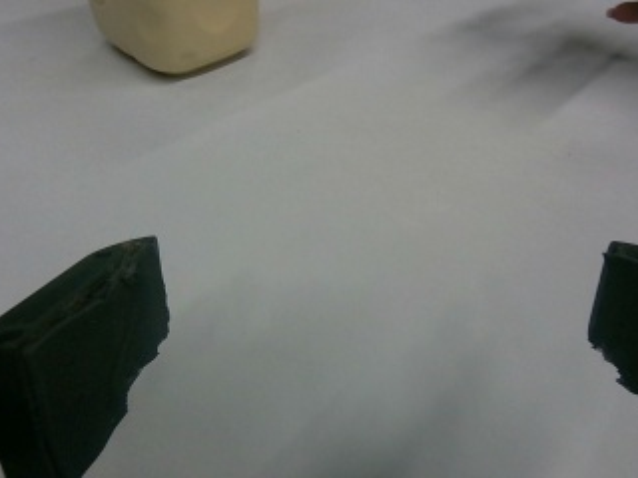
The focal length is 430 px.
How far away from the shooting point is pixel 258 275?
178 millimetres

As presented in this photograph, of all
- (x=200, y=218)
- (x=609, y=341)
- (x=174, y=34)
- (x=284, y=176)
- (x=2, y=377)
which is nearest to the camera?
(x=2, y=377)

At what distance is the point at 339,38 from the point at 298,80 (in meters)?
0.068

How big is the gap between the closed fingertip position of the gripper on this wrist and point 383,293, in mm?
66

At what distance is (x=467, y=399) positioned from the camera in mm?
150

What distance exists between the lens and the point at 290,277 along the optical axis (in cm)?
17.8

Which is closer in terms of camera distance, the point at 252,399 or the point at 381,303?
the point at 252,399

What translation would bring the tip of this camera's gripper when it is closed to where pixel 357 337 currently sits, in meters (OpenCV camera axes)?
(0.000, 0.030, 0.050)

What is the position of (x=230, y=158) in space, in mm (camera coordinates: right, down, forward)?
(-45, -41, 223)

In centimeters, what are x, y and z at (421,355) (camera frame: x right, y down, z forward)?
(3.8, 4.3, 16.0)

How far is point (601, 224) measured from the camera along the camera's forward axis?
0.695 ft

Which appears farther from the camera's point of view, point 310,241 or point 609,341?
point 310,241

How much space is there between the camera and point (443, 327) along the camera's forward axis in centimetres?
16.8

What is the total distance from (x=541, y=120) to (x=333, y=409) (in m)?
0.228

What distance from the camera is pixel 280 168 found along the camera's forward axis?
0.727 ft

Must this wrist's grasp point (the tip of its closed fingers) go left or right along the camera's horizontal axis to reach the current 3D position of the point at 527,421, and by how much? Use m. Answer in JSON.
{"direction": "right", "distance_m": 0.058}

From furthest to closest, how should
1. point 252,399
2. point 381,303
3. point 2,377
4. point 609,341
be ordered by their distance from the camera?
1. point 381,303
2. point 252,399
3. point 609,341
4. point 2,377

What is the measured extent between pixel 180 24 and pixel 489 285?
0.210 metres

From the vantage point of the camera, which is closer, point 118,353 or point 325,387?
point 118,353

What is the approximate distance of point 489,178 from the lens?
0.748ft

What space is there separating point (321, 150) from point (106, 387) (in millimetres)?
183

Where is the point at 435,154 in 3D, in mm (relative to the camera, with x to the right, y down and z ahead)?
(65, -47, 238)

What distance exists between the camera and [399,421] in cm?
14.4

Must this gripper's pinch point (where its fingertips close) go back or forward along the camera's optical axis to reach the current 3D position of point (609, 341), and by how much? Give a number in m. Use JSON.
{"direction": "back", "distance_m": 0.032}

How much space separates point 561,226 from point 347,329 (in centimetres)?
12.4

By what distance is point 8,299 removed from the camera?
0.535ft

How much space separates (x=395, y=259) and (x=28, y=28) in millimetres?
290
